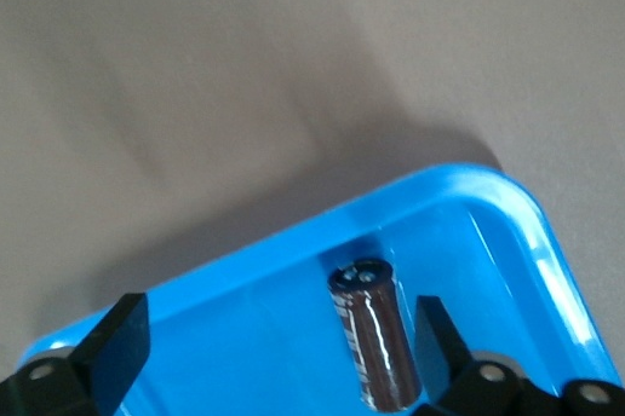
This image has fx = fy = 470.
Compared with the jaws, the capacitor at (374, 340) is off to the right.
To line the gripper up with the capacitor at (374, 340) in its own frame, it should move 3.7 cm to the right and 2.4 cm down.
